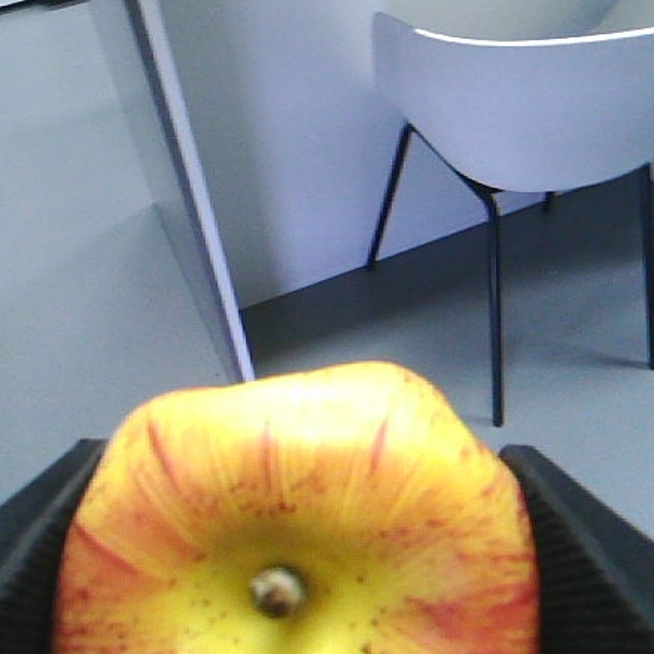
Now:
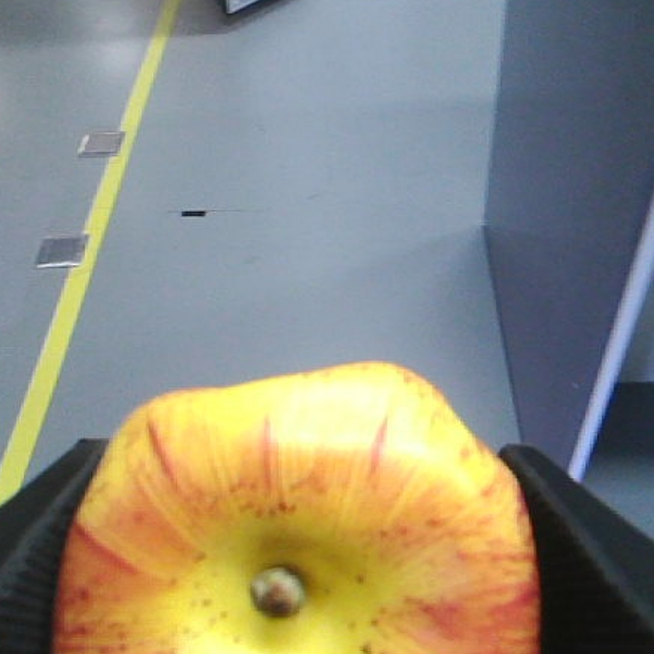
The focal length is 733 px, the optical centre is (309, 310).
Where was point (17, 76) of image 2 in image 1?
out of view
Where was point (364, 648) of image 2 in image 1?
moved
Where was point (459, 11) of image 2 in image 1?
[92, 29]
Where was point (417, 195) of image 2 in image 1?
[90, 194]
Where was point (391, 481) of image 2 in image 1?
moved
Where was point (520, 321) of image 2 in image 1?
[187, 264]
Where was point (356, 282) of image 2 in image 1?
[50, 283]
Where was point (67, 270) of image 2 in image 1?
out of view
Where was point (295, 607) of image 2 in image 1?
moved
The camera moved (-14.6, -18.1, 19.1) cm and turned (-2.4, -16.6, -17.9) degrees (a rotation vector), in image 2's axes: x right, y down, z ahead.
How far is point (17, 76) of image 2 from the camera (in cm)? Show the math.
Match in image 1: out of view, so can't triangulate
Estimated depth: about 245.7 cm
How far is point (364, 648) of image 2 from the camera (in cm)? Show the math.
Match in image 1: it moved, so can't triangulate
Estimated depth: about 9.4 cm
